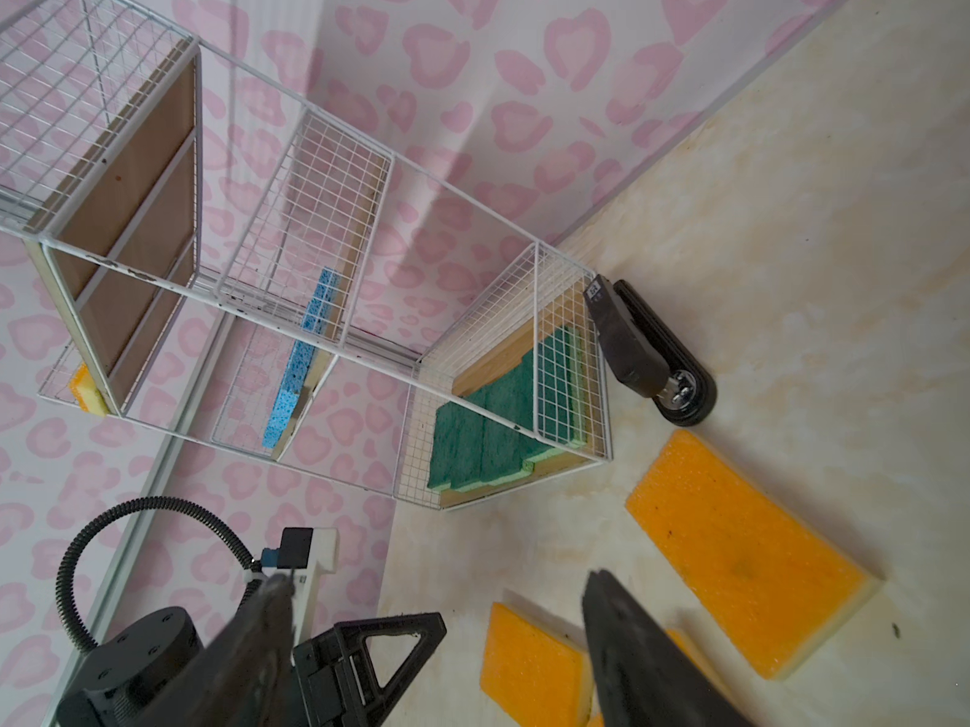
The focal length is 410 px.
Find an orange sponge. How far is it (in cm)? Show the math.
Location: (777, 584)
Edge pixels: (701, 603), (778, 506)
Apparent size = √((778 - 701)² + (603 - 506)²) = 124 px
Actual size ≈ 6.7 cm
Distance = focal length × actual size / apparent size = 410 × 6.7 / 124 = 22.2 cm
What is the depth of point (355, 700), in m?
0.27
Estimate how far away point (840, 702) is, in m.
0.19
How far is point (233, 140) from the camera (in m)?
0.54
